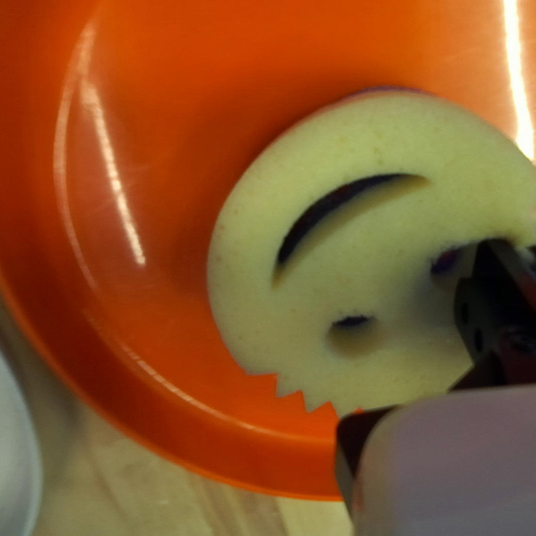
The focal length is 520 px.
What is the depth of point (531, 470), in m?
0.066
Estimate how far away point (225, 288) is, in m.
0.154
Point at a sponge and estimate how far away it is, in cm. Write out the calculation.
Pixel: (339, 268)
Opposite edges: (278, 395), (458, 106)
Size in pixels = sqrt((458 - 278)^2 + (395 - 106)^2) = 340 px
Physical size ≈ 10.2 cm
Distance from the camera = focal length * physical size / size in pixels = 520 * 10.2 / 340 = 15.6 cm
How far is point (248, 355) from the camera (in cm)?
16.4
